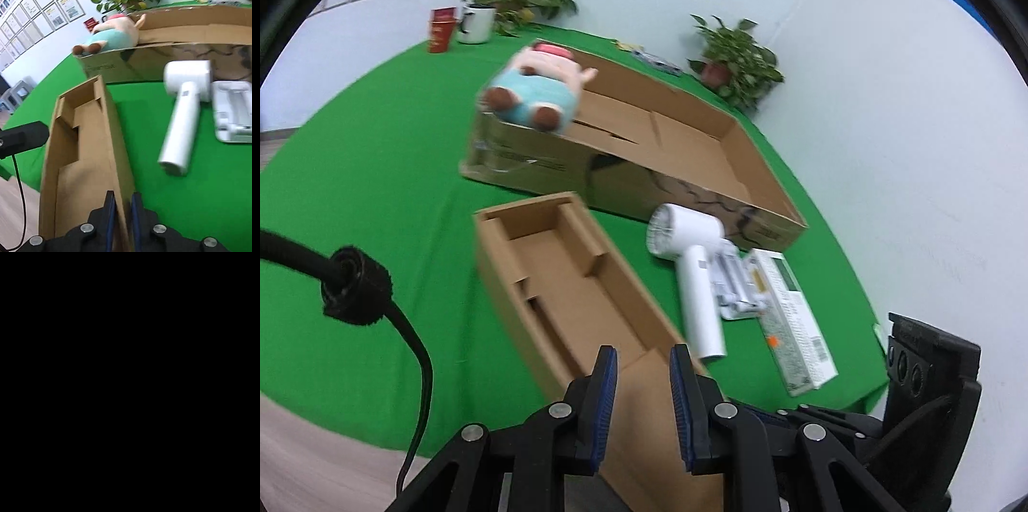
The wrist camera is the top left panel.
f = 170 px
Operator: For this image, determine the depth of the white tray seen at (239, 113). (Unit: centimeters)
Robot: About 14.8 cm
Operator: For this image, determine the depth of the spot at pixel (89, 60). (Unit: centimeters)
Robot: About 28.0 cm
Operator: For this image, determine the depth of the spot at pixel (206, 77). (Unit: centimeters)
Robot: About 16.6 cm
